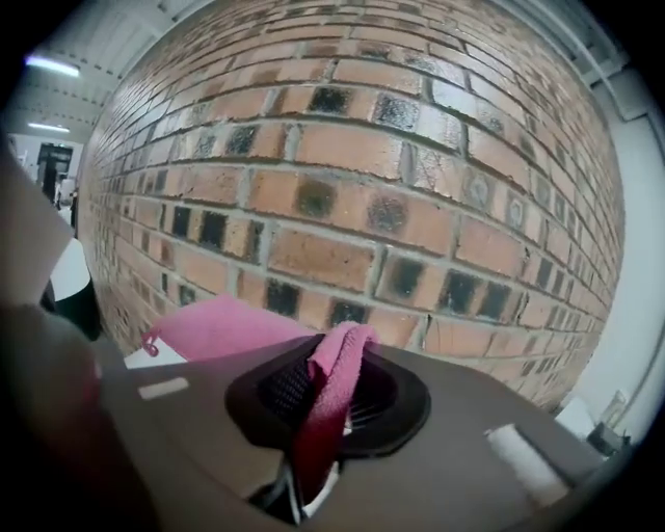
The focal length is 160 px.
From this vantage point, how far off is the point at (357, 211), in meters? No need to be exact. 0.15 m
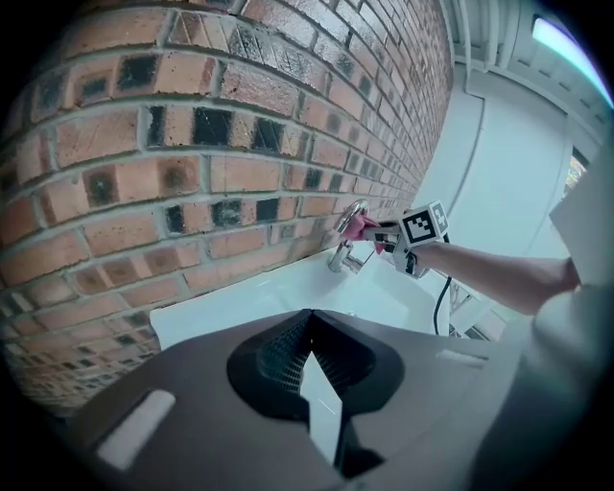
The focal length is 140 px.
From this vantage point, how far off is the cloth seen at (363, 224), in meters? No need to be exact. 0.35 m
